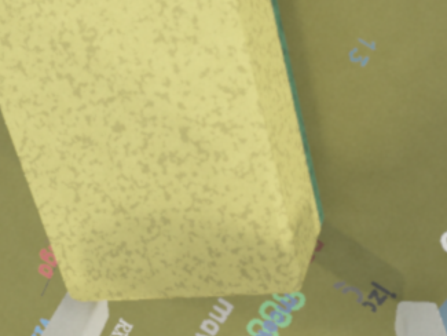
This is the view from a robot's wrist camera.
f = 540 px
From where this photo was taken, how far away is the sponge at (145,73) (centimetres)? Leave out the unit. 13.0
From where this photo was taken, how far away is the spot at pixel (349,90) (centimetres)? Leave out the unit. 15.3
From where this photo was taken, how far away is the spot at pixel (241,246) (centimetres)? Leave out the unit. 14.2
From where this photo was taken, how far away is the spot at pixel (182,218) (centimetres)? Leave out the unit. 14.4
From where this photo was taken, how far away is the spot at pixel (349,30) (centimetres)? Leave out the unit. 14.6
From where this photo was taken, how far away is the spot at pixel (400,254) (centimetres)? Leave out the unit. 16.9
